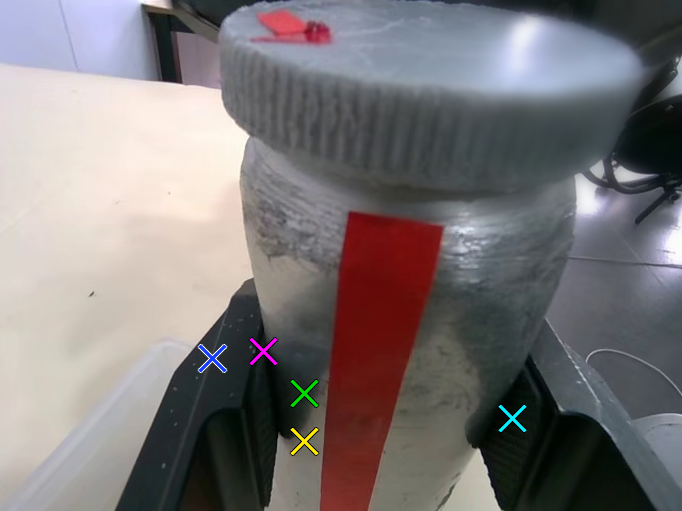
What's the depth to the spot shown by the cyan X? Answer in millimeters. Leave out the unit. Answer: 66
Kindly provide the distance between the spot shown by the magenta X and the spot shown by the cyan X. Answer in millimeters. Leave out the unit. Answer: 41
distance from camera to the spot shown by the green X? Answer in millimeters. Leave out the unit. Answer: 64
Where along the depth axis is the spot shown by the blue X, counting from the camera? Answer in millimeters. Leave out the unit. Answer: 64
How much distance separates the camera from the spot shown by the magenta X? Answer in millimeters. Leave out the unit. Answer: 68
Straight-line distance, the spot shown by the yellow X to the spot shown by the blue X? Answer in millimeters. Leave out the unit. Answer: 22
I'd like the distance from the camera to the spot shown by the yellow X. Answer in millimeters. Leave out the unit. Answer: 71
